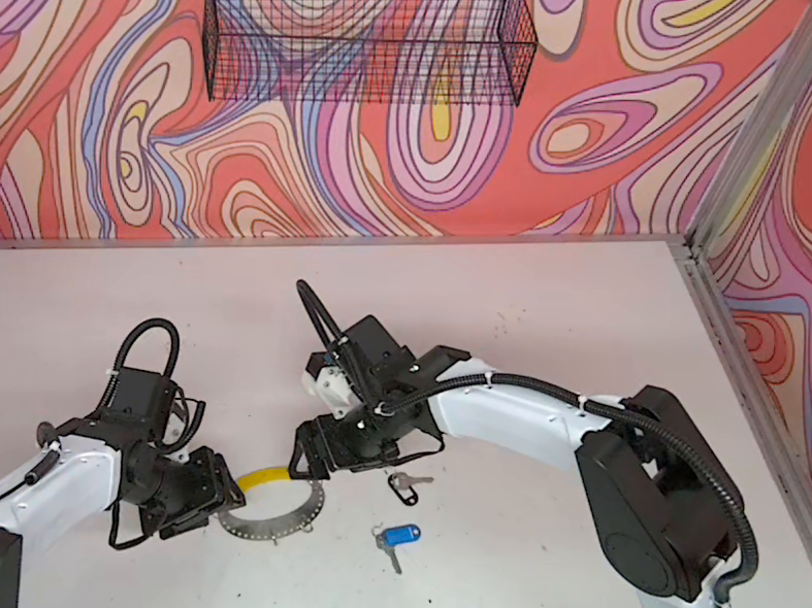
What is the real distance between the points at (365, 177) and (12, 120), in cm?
53.6
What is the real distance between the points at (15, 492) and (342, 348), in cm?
37.4
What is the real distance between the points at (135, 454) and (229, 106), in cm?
60.5
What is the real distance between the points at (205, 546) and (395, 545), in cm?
22.9
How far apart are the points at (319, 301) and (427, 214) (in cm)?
51.4
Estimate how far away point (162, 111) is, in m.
1.100
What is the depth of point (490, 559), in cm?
90.7
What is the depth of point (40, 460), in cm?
59.4
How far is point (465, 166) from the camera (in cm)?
118.7
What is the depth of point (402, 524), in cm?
93.3
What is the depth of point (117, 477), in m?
0.652
